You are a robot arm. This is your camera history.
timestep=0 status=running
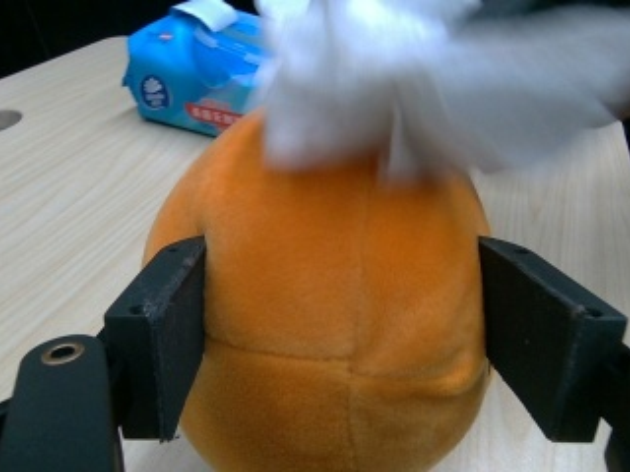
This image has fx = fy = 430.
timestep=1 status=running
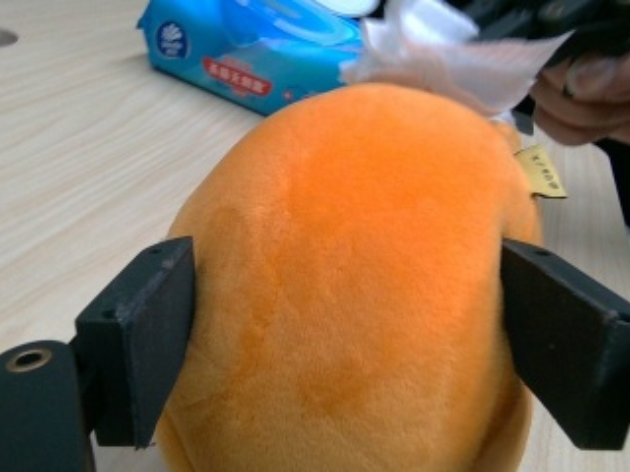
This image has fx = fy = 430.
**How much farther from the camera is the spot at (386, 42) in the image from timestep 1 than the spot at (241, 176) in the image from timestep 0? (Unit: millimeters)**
47 mm

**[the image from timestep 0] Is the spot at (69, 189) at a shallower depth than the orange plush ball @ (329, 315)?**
No

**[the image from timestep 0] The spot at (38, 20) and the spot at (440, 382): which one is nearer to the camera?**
The spot at (440, 382)

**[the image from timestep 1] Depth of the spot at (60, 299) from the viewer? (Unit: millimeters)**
175 mm

